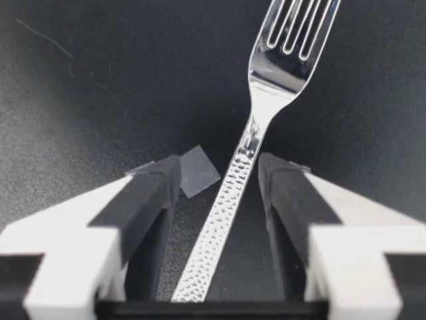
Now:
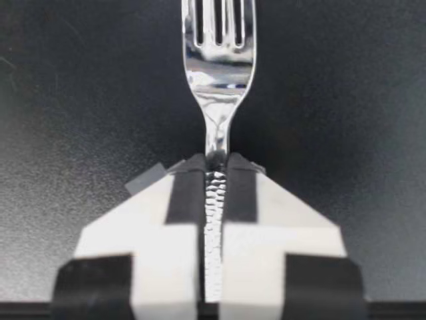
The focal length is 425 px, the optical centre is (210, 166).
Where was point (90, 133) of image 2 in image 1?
[138, 117]
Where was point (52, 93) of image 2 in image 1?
[105, 81]
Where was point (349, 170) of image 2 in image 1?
[371, 153]
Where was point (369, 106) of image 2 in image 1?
[389, 95]
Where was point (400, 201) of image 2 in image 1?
[416, 183]
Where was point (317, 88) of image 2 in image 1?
[343, 79]
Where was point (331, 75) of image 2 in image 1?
[357, 67]
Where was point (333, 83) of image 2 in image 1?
[358, 75]
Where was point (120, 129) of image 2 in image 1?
[165, 114]
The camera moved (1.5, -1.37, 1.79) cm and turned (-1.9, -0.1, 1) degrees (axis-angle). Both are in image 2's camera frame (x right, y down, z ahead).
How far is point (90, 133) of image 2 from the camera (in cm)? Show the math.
Same point in image 1: (138, 117)
Lens distortion: small
Corrected for the turn = (138, 117) rotated by (1.9, 0.1, -1) degrees = (137, 104)
Disparity in x = 137 - 90 = 47 px
Pixels from centre = 137 - 210 = -73 px
Depth = (focal length * move right - pixels from centre * move ahead) / disparity = (425 * 1.5 - (-73) * 1.79) / 47 = (637.5 - (-130.67)) / 47 = 768.17 / 47 = 16.3 cm
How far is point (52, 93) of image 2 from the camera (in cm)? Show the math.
Same point in image 1: (105, 81)
Lens distortion: small
Corrected for the turn = (105, 81) rotated by (1.9, 0.1, -1) degrees = (103, 68)
Disparity in x = 103 - 52 = 51 px
Pixels from centre = 103 - 210 = -107 px
Depth = (focal length * move right - pixels from centre * move ahead) / disparity = (425 * 1.5 - (-107) * 1.79) / 51 = (637.5 - (-191.53)) / 51 = 829.03 / 51 = 16.3 cm
